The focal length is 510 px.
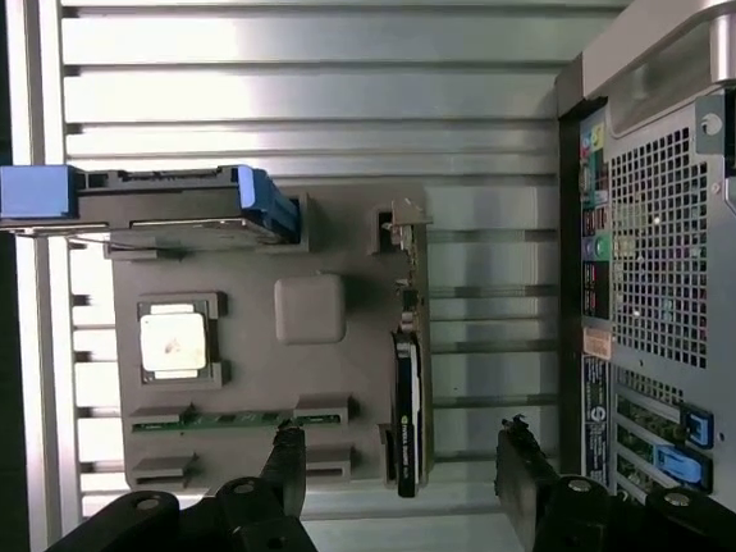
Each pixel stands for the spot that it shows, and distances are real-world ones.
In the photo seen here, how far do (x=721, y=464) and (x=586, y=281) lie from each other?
14.8cm

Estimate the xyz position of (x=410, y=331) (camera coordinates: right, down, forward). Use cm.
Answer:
(2.4, 3.1, 28.3)

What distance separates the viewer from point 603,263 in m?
0.310

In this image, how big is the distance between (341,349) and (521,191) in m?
0.169

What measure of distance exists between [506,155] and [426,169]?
0.057 m

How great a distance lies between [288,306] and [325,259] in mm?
142

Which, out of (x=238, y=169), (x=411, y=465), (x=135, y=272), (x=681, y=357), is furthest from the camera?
(x=135, y=272)

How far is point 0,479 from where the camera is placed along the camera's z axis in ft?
4.124

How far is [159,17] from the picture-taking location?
35.7cm

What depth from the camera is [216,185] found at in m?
0.202

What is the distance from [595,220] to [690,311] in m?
0.107

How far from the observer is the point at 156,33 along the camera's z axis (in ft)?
1.172

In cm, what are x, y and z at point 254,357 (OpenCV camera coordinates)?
(-7.9, 5.7, 35.2)

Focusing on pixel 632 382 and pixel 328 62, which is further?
pixel 328 62

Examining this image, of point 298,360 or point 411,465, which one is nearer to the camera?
point 411,465

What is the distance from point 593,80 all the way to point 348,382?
0.246 meters

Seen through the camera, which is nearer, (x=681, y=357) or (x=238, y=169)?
(x=238, y=169)

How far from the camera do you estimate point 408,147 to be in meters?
0.356

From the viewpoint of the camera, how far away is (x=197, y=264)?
349 millimetres

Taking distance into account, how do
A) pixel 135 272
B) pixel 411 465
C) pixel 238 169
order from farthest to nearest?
pixel 135 272 > pixel 411 465 > pixel 238 169

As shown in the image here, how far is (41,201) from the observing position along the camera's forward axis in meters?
0.196

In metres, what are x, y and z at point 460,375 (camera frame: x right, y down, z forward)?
(0.066, 0.072, 0.359)

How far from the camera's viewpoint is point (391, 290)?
1.158 ft
